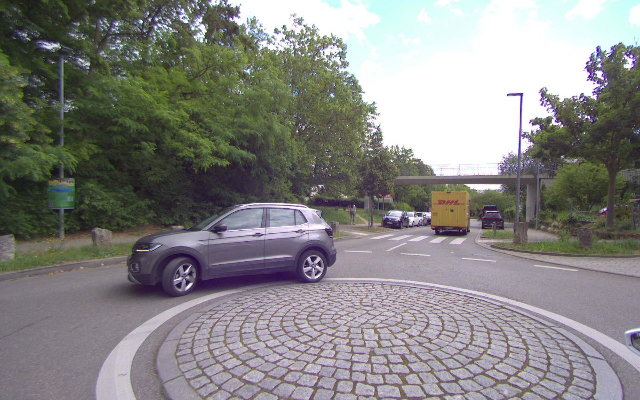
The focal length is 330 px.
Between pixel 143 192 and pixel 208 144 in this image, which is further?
pixel 143 192

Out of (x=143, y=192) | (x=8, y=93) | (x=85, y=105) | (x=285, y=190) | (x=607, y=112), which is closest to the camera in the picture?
(x=8, y=93)

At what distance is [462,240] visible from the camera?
51.3 ft

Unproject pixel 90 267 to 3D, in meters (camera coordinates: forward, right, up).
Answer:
(7.95, -5.62, -1.51)

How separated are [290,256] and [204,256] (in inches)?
63.4

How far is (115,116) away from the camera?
1168 cm

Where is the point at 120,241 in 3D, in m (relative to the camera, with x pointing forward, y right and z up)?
(9.83, -6.05, -1.14)

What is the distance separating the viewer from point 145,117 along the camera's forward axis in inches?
511

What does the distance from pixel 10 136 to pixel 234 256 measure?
6.25 meters

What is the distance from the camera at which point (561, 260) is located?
959 centimetres

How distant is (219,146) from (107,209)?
4.77 m

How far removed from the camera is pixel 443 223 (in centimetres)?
2036

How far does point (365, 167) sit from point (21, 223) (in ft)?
58.9

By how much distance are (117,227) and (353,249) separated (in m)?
9.18

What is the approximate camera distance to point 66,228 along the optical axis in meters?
11.7

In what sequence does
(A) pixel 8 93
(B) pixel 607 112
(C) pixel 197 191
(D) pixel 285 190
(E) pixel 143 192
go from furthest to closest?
(D) pixel 285 190 → (C) pixel 197 191 → (E) pixel 143 192 → (B) pixel 607 112 → (A) pixel 8 93

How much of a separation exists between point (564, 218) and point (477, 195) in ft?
170

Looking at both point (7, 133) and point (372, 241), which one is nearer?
point (7, 133)

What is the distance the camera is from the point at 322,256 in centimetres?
715

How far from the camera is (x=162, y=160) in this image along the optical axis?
50.2ft

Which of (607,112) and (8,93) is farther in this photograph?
(607,112)

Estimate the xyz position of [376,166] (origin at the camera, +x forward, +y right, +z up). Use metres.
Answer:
(23.37, 3.83, 2.45)

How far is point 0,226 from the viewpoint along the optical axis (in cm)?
948
